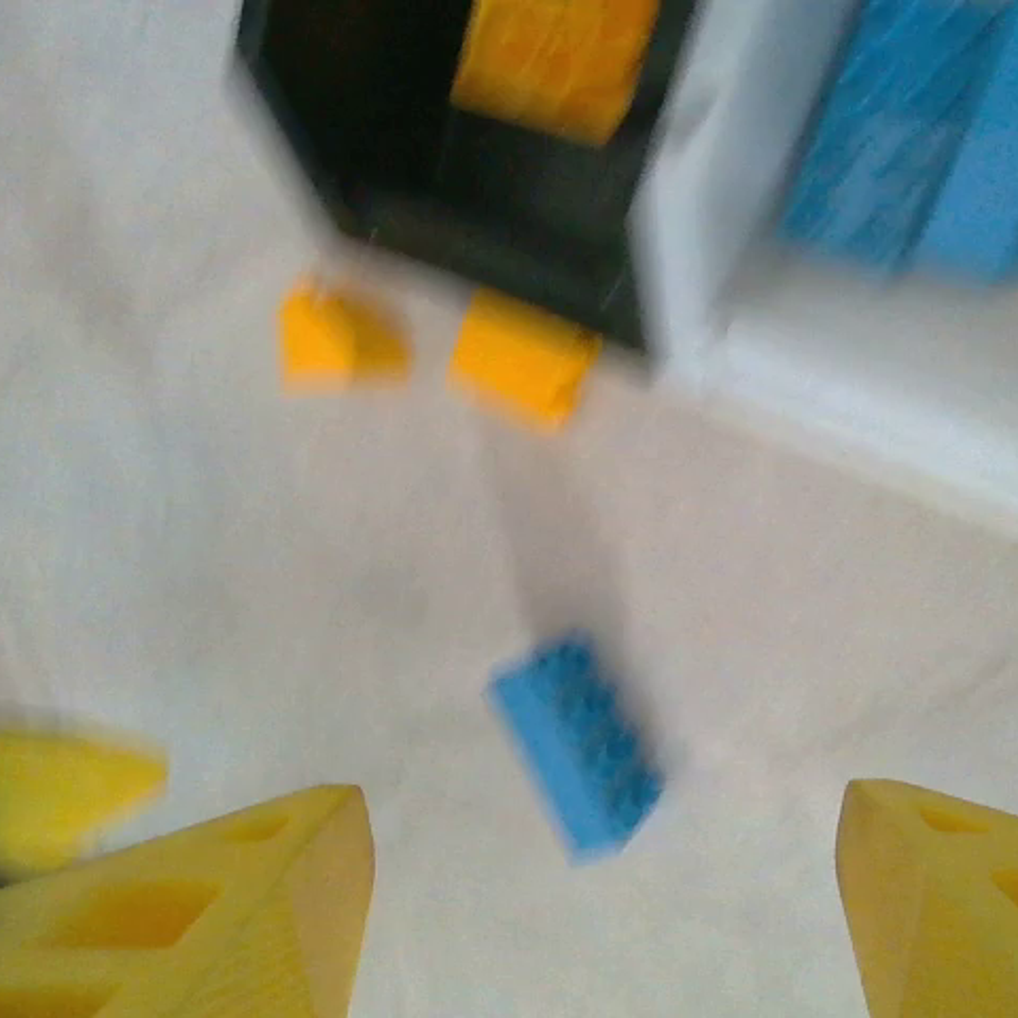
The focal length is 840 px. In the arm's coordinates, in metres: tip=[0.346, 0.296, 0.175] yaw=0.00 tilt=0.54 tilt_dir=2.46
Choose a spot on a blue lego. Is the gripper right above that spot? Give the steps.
Blue lego: at (577, 743)
Going straight down, the gripper lands at: (839, 567)
Error right in the picture ≈ -0.072 m
Error up in the picture ≈ -0.054 m
Picture right, in the arm's axes = (cos(yaw), sin(yaw)) = (cos(0.00), sin(0.00)) = (1.000, 0.000)
Picture up, in the arm's axes = (-sin(yaw), cos(yaw)) = (0.000, 1.000)
Move = error right · picture right + error up · picture up = -0.072 · (1.000, 0.000) + (-0.054) · (0.000, 1.000) = (-0.072, -0.054) m
Target = tip + move = (0.346, 0.296) + (-0.072, -0.054) = (0.274, 0.242) m
Distance to move = √((-0.072)² + (-0.054)²) = 0.090 m
Lined up (within 0.02 m)? 0.090 ≥ 0.02, so no
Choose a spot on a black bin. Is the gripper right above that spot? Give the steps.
Black bin: at (344, 128)
Going straight down, the gripper lands at: (839, 567)
Error right in the picture ≈ -0.134 m
Error up in the picture ≈ 0.128 m
Picture right, in the arm's axes = (cos(yaw), sin(yaw)) = (cos(0.00), sin(0.00)) = (1.000, 0.000)
Picture up, in the arm's axes = (-sin(yaw), cos(yaw)) = (0.000, 1.000)
Move = error right · picture right + error up · picture up = -0.134 · (1.000, 0.000) + 0.128 · (0.000, 1.000) = (-0.134, 0.128) m
Target = tip + move = (0.346, 0.296) + (-0.134, 0.128) = (0.212, 0.424) m
Distance to move = √((-0.134)² + 0.128²) = 0.185 m
Lined up (within 0.02 m)? 0.185 ≥ 0.02, so no
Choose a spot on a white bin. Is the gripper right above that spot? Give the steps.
White bin: at (917, 406)
Going straight down, the gripper lands at: (839, 567)
Error right in the picture ≈ 0.022 m
Error up in the picture ≈ 0.046 m
Picture right, in the arm's axes = (cos(yaw), sin(yaw)) = (cos(0.00), sin(0.00)) = (1.000, 0.000)
Picture up, in the arm's axes = (-sin(yaw), cos(yaw)) = (0.000, 1.000)
Move = error right · picture right + error up · picture up = 0.022 · (1.000, 0.000) + 0.046 · (0.000, 1.000) = (0.022, 0.046) m
Target = tip + move = (0.346, 0.296) + (0.022, 0.046) = (0.368, 0.342) m
Distance to move = √(0.022² + 0.046²) = 0.051 m
Lined up (within 0.02 m)? 0.051 ≥ 0.02, so no
